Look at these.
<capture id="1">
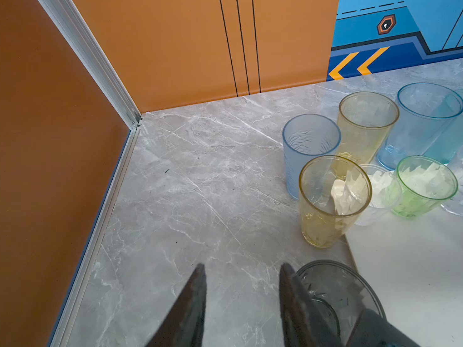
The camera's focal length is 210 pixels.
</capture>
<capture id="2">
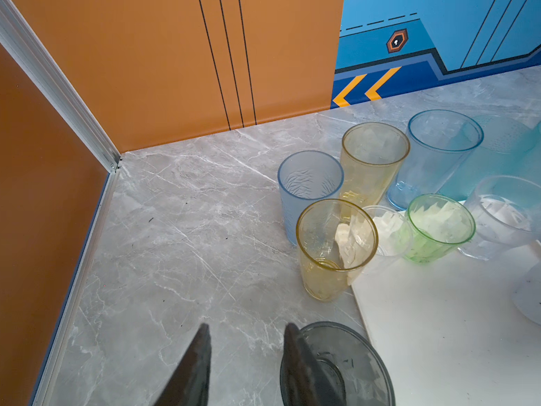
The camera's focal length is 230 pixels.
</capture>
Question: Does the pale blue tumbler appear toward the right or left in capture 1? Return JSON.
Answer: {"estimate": "right"}

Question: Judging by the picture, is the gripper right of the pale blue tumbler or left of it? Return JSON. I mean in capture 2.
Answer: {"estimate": "left"}

